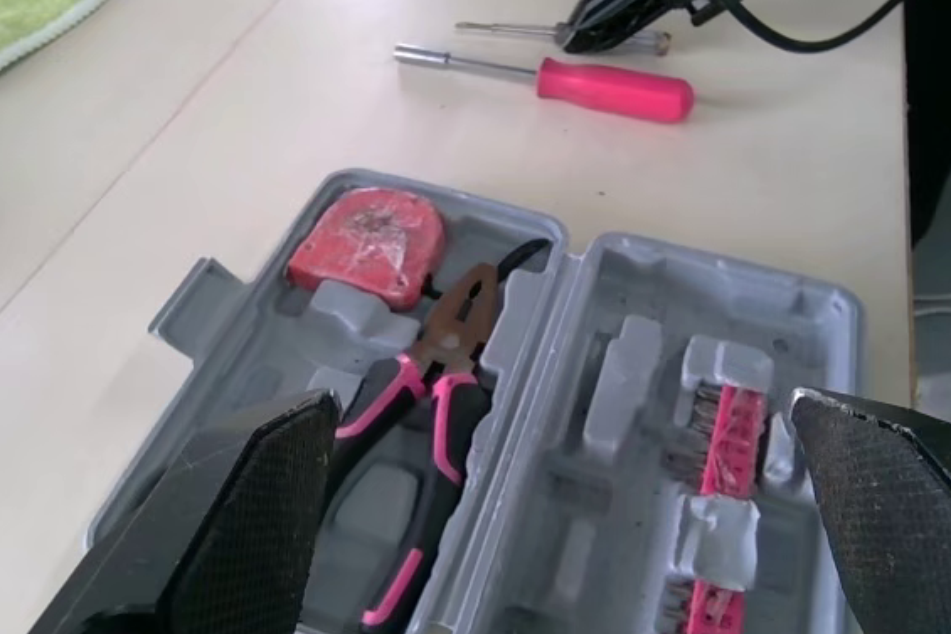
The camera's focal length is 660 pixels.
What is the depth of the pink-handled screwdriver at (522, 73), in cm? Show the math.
True span ≈ 18.2 cm
Endpoints: (394, 51), (692, 104)
Apparent span = sqrt((692 - 394)^2 + (104 - 51)^2) = 303 px
Distance from the camera = focal length * true span / apparent span = 660 * 18.2 / 303 = 39.6 cm
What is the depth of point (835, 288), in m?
0.279
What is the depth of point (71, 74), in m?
0.403
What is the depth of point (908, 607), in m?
0.074
